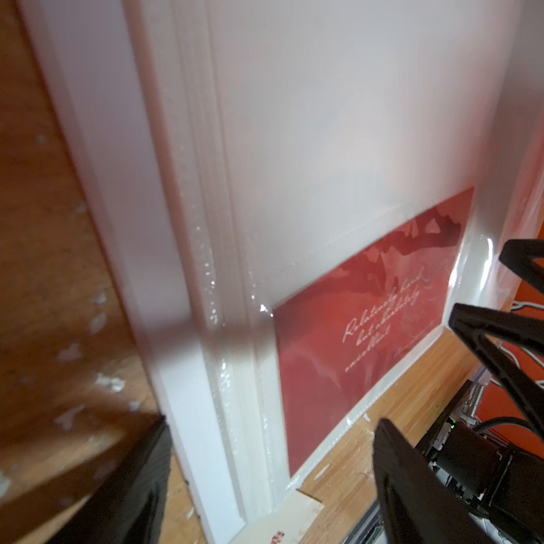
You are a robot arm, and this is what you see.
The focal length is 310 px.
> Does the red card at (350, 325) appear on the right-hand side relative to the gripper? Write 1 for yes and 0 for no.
1
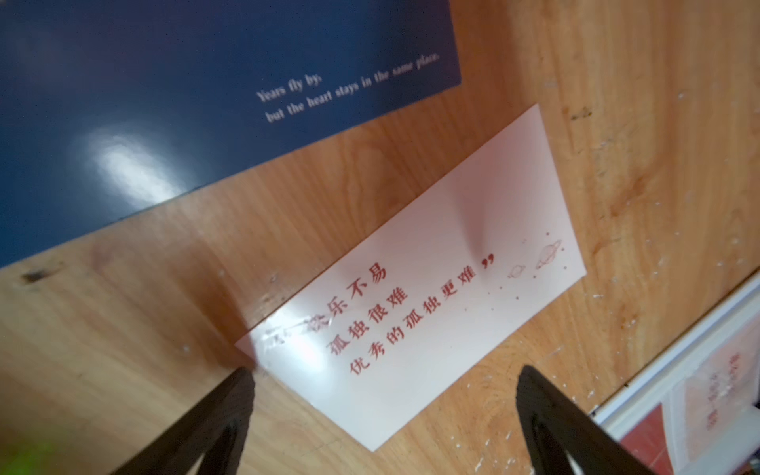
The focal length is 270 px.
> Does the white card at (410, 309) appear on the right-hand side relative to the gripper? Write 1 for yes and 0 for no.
1
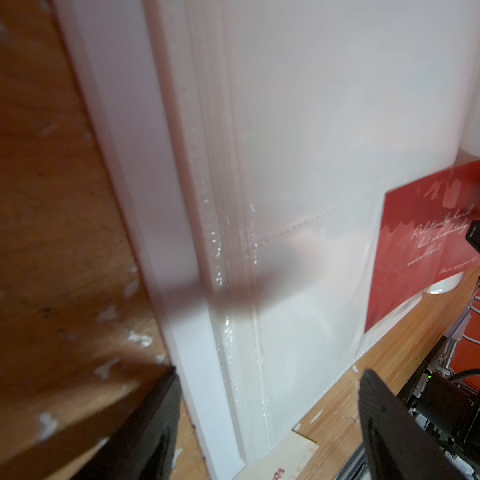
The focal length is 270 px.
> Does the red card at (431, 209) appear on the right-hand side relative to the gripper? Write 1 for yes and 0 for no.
1
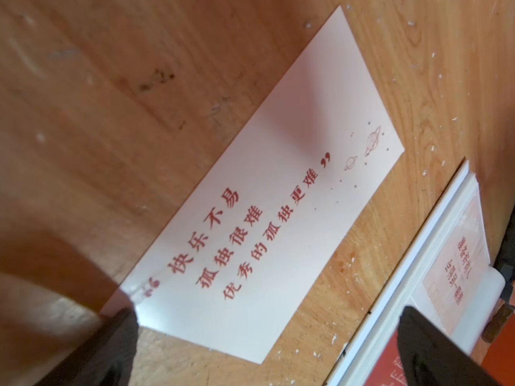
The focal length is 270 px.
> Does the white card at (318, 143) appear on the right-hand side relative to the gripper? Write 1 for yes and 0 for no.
1
